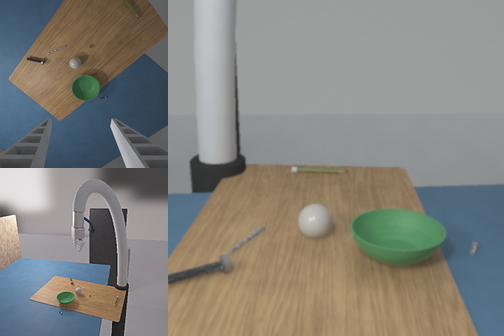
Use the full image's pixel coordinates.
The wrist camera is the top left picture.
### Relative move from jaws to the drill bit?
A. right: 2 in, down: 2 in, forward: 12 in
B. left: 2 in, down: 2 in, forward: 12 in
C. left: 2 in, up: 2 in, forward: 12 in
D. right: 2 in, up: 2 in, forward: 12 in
C

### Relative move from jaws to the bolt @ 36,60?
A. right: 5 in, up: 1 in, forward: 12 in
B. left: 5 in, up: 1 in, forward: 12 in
B

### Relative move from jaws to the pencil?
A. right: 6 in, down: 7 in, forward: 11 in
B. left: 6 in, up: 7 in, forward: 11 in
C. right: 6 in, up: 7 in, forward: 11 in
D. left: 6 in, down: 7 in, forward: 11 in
C

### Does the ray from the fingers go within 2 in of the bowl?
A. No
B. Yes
A

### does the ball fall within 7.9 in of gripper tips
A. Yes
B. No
B

